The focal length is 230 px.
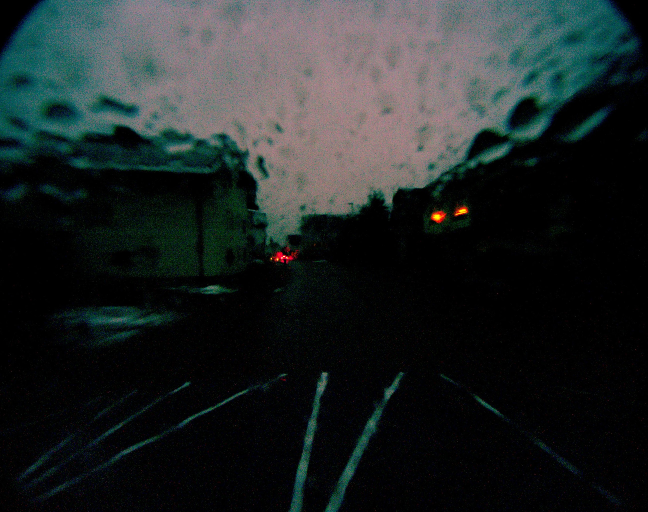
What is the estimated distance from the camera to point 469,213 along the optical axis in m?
13.3

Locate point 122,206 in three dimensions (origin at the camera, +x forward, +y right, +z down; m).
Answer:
(11.80, -10.50, -2.71)

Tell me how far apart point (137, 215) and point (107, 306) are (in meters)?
6.40

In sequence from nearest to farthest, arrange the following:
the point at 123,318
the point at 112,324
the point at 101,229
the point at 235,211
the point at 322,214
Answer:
the point at 112,324, the point at 123,318, the point at 101,229, the point at 235,211, the point at 322,214

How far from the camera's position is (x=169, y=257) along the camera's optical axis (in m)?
12.3

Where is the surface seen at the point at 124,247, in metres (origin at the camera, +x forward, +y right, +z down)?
(11.94, -10.52, -0.60)

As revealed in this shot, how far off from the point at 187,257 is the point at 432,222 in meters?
17.2

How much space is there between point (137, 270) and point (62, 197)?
4.91 meters

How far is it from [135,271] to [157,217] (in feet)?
10.1

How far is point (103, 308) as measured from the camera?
7245 mm

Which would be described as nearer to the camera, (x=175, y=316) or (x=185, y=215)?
(x=175, y=316)

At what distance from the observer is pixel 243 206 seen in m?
19.5

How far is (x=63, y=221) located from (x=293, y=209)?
59.8m

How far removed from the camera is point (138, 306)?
25.0 feet

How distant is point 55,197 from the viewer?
37.3ft

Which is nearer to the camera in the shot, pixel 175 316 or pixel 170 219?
pixel 175 316

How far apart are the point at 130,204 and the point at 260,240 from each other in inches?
809

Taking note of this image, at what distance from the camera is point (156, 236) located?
12099mm

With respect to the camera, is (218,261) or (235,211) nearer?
(218,261)

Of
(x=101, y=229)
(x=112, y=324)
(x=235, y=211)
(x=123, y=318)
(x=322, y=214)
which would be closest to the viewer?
(x=112, y=324)

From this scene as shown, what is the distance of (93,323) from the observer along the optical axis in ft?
19.1

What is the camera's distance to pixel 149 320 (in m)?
6.02

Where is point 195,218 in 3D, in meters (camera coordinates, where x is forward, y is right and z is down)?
(12.36, -7.06, -2.19)
